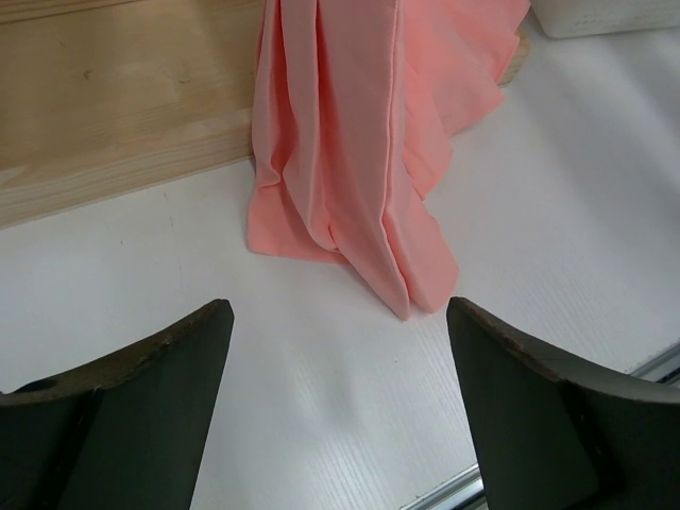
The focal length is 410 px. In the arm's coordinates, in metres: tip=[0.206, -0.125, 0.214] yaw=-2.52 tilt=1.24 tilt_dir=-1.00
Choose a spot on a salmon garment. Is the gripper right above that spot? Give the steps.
Salmon garment: pixel (351, 138)
Going straight down, the gripper lands at: (316, 365)
Gap right in the image ≈ 0.011 m
Gap up in the image ≈ 0.109 m
Image right, in the arm's axes = (cos(yaw), sin(yaw)) = (cos(-2.52), sin(-2.52)) = (-0.813, -0.582)
Image up, in the arm's axes = (-sin(yaw), cos(yaw)) = (0.582, -0.813)
Move = gap right × image right + gap up × image up = 0.011 × (-0.813, -0.582) + 0.109 × (0.582, -0.813) = (0.054, -0.095) m
Target = tip + move = (0.206, -0.125) + (0.054, -0.095) = (0.260, -0.220) m
Length of the move = √(0.054² + (-0.095)²) = 0.109 m
Lined up (within 0.02 m)? 0.109 ≥ 0.02, so no
